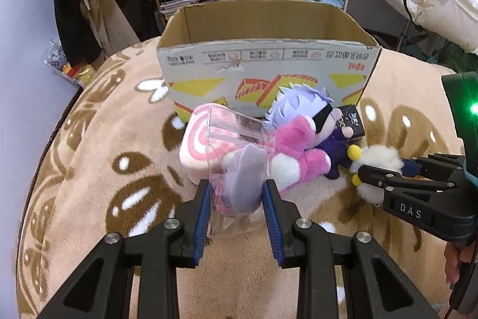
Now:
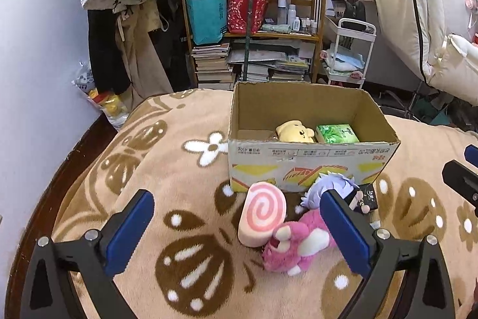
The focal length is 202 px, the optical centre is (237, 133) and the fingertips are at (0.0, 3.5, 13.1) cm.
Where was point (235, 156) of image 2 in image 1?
[168, 71]
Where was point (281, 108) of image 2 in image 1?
[238, 29]
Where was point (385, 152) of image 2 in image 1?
[364, 59]
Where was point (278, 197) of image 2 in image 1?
[227, 117]
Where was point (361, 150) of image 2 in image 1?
[329, 52]
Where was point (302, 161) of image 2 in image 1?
[252, 69]
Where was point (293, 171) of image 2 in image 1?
[244, 84]
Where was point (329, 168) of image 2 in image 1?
[291, 78]
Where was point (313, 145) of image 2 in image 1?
[259, 43]
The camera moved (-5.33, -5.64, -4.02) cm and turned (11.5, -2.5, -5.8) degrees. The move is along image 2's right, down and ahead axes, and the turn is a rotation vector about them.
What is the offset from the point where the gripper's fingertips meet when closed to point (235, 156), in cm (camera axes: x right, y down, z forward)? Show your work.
In image 1: (168, 71)
Lens distortion: too large to triangulate
Depth by eye: about 23.8 cm
Right of the camera = (x - centre x) * depth / focal length = (235 - 237) * 23.8 / 202 = -0.2 cm
Down from the camera = (y - centre y) * depth / focal length = (156 - 133) * 23.8 / 202 = 2.7 cm
Offset = (right, down, depth) - fingertips = (-0.2, 2.7, 23.8) - (0.0, 3.5, 13.1) = (-0.2, -0.8, 10.7) cm
Between the fingers? no
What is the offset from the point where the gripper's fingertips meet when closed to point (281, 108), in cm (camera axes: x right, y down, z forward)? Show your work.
In image 1: (238, 29)
Lens distortion: too large to triangulate
Depth by eye: about 35.6 cm
Right of the camera: about 8.0 cm
Down from the camera: about -4.5 cm
Offset = (right, down, depth) - fingertips = (8.0, -4.5, 35.6) - (0.0, 3.5, 13.1) = (8.0, -8.0, 22.5) cm
Between the fingers? no
